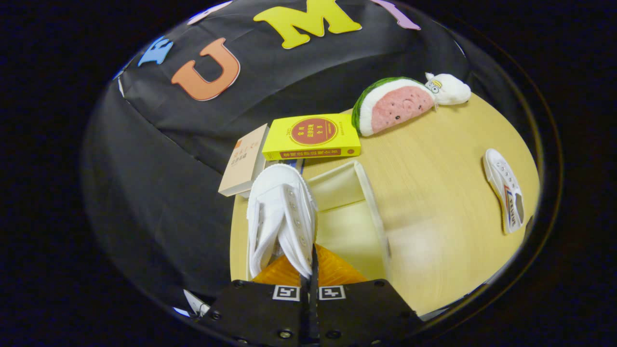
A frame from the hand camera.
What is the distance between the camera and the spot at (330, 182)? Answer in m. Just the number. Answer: 0.227
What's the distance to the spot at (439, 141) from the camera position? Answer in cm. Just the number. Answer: 29.9
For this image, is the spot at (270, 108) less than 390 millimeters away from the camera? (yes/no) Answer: No.
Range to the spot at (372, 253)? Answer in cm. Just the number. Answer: 23.7
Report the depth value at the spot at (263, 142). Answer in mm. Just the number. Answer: 457
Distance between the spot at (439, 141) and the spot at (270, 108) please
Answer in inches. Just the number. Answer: 25.4
